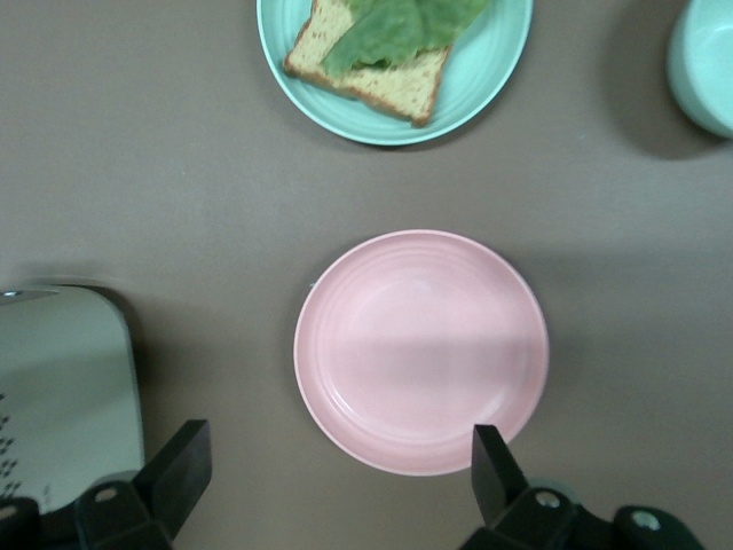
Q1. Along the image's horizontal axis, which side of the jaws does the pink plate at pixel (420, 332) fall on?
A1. right

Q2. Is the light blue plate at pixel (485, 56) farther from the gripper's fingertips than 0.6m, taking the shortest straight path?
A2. no

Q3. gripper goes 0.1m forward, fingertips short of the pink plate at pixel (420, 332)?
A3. yes

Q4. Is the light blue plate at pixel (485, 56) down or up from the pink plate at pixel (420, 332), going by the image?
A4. up

